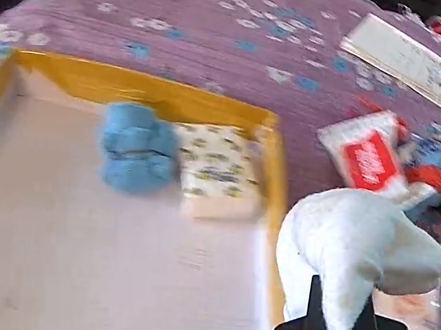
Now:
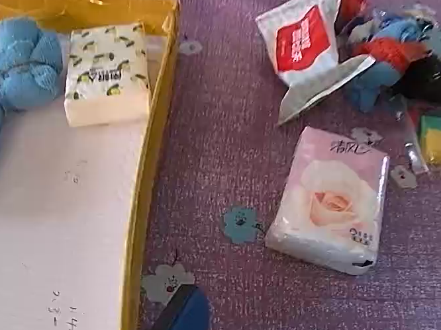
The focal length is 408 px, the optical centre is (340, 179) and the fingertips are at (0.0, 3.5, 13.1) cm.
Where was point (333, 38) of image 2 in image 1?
[396, 164]
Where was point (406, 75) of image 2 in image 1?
out of view
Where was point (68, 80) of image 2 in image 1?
[186, 173]
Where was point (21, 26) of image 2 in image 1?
[139, 113]
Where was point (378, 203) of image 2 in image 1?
[438, 300]
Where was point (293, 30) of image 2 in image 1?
[356, 150]
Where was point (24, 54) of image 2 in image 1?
[143, 142]
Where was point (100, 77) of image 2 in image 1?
[218, 177]
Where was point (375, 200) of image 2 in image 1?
[436, 298]
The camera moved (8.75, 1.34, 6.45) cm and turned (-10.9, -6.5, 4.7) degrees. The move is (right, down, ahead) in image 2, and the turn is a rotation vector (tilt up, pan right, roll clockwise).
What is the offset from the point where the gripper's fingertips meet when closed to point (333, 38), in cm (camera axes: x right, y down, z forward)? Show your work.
In image 1: (396, 164)
Lens distortion: small
Corrected for the turn = (396, 164) rotated by (10.9, 6.5, -4.7) degrees = (442, 77)
Disparity in x = 442 − 333 = 109 px
Pixels from centre = 442 − 340 = 102 px
Depth = (focal length × move right − pixels from centre × move ahead) / disparity = (408 × 8.75 − 102 × 6.45) / 109 = (3570 − 657.9) / 109 = 2912.1 / 109 = 26.7 cm
Right of the camera ≈ -0.5 cm
Down from the camera ≈ -9.7 cm
From the fingertips = (right, down, depth) − fingertips = (-0.5, -9.7, 26.7) − (0.0, 3.5, 13.1) = (-0.5, -13.2, 13.6) cm
Would the fingertips close on that exact spot? no
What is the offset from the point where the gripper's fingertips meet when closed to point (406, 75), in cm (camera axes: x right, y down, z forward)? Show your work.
In image 1: out of view, so can't triangulate
Depth by eye ≈ 29.2 cm
Right of the camera ≈ 4.9 cm
Down from the camera ≈ -7.7 cm
From the fingertips = (right, down, depth) − fingertips = (4.9, -7.7, 29.2) − (0.0, 3.5, 13.1) = (4.9, -11.2, 16.1) cm
Would the fingertips close on that exact spot? no
